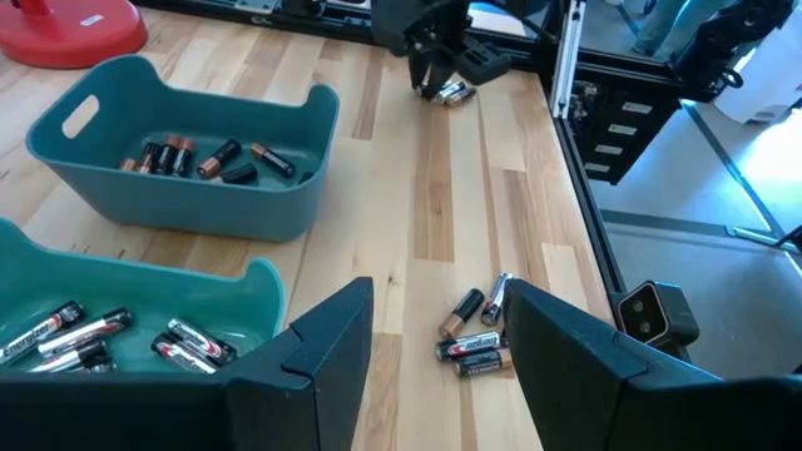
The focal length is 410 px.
hand left of the black-and-copper battery at (x=471, y=301)?
Options: No | Yes
Yes
Tell me which way the copper-topped battery at (x=188, y=145) should move sideways to be centred in the frame.
Options: left | right
right
In this photo, which way must the black-and-copper battery at (x=471, y=301) travel vertically to reach the copper-topped battery at (x=188, y=145): up or down?
Options: up | down
up
Advancing 33 cm: do the gripper fingertips pass the black-and-copper battery at (x=471, y=301)?
Options: Yes | No
Yes
